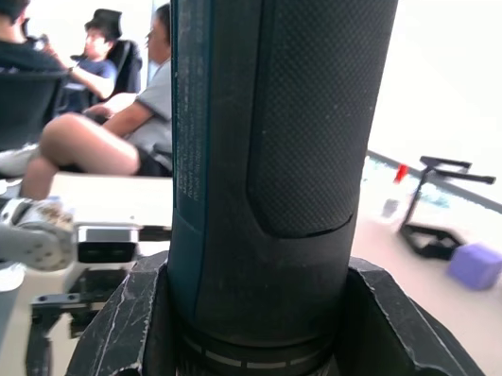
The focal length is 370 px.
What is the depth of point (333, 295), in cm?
7.3
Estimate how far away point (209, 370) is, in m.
0.077
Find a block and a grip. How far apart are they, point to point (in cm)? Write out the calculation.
Block: pixel (475, 265), depth ≈ 51.6 cm
Grip: pixel (277, 74), depth ≈ 5.4 cm
Offset across the image ≈ 34.9 cm
Depth offset = 51.6 - 5.4 = 46.2 cm
Total distance = √(offset across the image² + depth offset²) = √(34.9² + 46.2²) = 57.9 cm
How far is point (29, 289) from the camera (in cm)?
38.8
